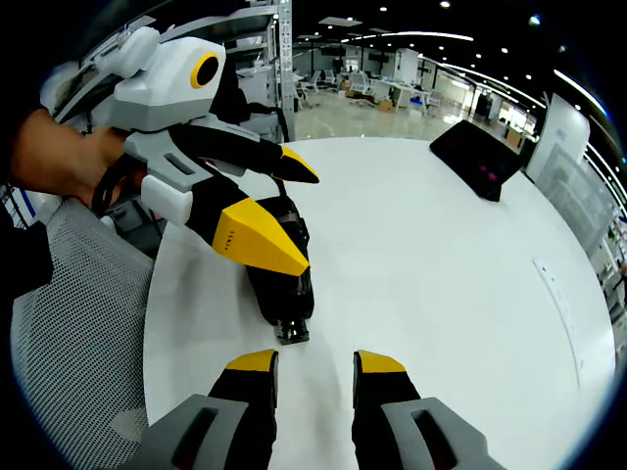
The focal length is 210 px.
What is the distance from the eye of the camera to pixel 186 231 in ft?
0.82

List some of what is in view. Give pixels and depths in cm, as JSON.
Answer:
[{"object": "black tape measure", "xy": [284, 285], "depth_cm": 14.5}, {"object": "blade hook", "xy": [293, 334], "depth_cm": 15.9}]

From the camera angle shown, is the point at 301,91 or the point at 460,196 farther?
the point at 301,91

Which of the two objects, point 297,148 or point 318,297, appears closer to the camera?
point 318,297

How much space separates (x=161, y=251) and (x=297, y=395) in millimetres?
246

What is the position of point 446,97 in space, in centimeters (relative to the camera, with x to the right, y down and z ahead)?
(313.0, -365.6, 319.5)

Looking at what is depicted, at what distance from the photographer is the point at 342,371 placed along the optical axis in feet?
0.48

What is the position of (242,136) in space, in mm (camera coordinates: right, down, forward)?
(-61, -95, 147)

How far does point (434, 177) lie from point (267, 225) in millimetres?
383

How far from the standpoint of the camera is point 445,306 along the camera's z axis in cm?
18.0

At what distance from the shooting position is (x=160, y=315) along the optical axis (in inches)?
6.74

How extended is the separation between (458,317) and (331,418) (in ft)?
0.52

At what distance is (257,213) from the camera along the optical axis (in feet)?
0.33

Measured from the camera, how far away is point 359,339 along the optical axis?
6.51 inches

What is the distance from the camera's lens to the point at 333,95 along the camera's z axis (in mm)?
3736

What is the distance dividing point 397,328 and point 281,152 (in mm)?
192

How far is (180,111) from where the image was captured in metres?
0.09
